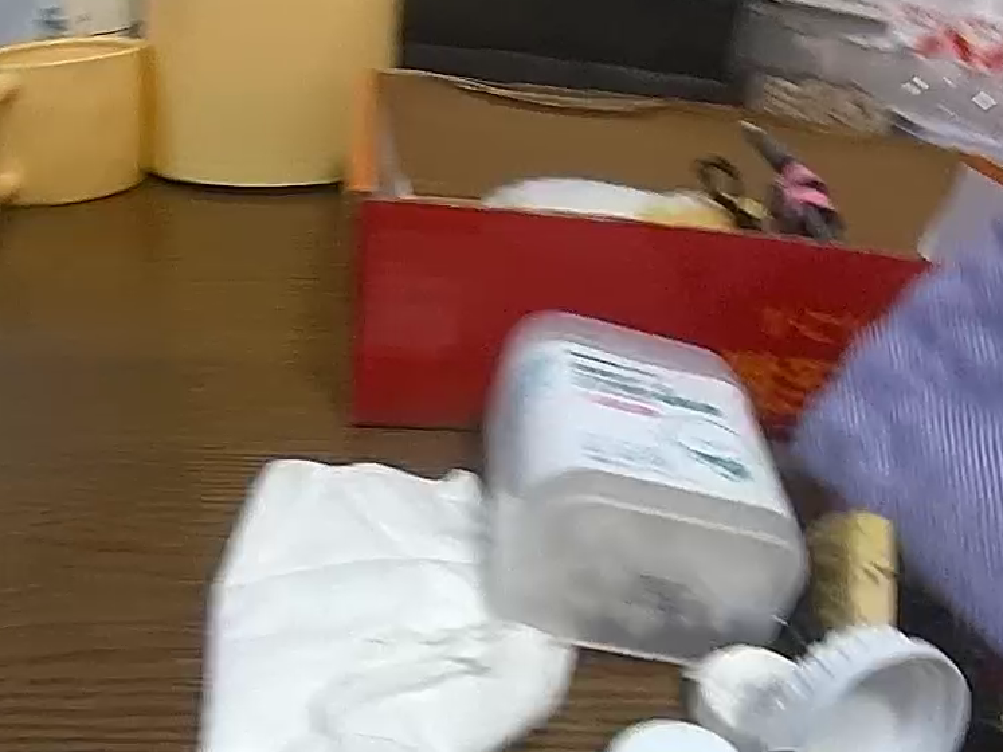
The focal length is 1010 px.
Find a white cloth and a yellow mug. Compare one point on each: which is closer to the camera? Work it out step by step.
White cloth: at (367, 674), depth ~ 19.6 cm
Yellow mug: at (46, 122), depth ~ 44.8 cm
Compare the depths: 19.6 < 44.8
Answer: white cloth
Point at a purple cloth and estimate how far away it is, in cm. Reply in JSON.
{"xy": [992, 402], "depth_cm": 19.4}
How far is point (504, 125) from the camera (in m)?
0.461
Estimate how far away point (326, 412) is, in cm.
30.6
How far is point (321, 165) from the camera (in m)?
0.499
